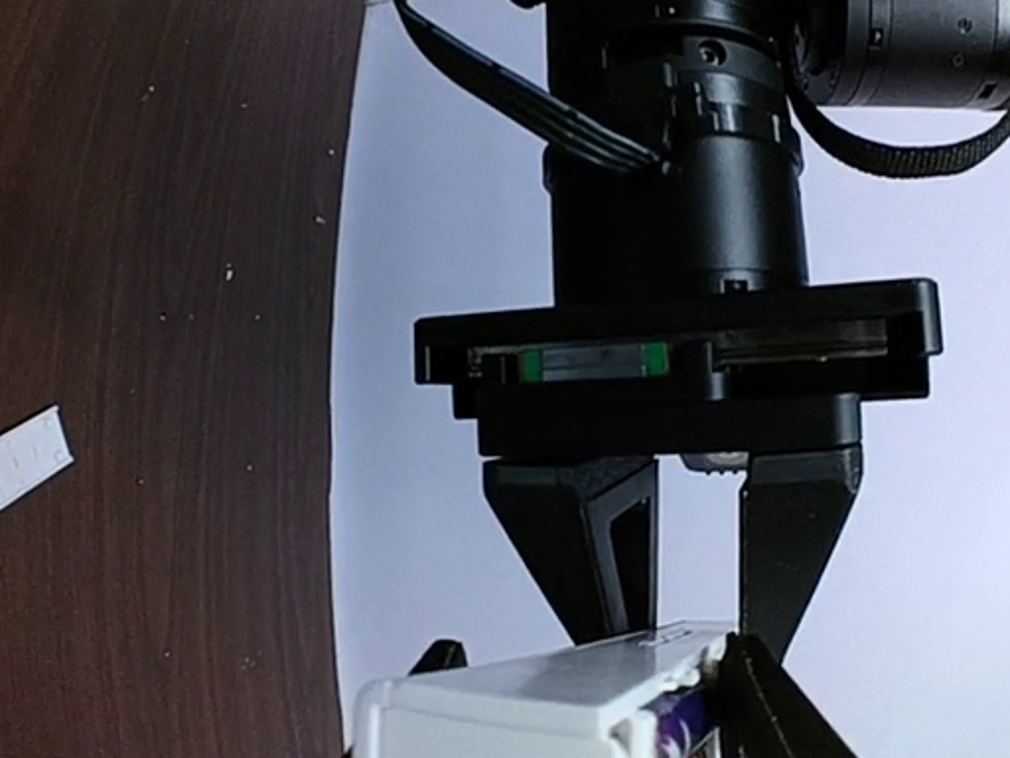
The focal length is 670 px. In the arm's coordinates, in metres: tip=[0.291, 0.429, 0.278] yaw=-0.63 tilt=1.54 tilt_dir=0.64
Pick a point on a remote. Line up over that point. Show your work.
Remote: pixel (604, 717)
Spot straight below the gripper: left of the picture
Error right in the picture ≈ -0.050 m (as if seen from straight overhead; perspective puts the point's pixel right of the landing spot)
Error up in the picture ≈ -0.021 m
Picture right, in the arm's axes = (cos(yaw), sin(yaw)) = (cos(-0.63), sin(-0.63)) = (0.808, -0.589)
Picture up, in the arm's axes = (-sin(yaw), cos(yaw)) = (0.589, 0.808)
Move = error right × picture right + error up × picture up = -0.050 × (0.808, -0.589) + (-0.021) × (0.589, 0.808) = (-0.053, 0.012) m
New position = tip + move = (0.291, 0.429) + (-0.053, 0.012) = (0.238, 0.441) m
Length of the move = √((-0.053)² + 0.012²) = 0.054 m
Lined up before moving (within 0.02 m)? 0.054 ≥ 0.02, so no
